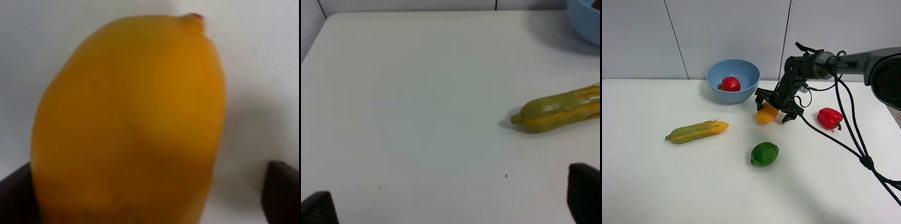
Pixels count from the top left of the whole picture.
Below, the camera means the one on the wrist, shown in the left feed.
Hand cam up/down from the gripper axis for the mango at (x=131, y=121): up
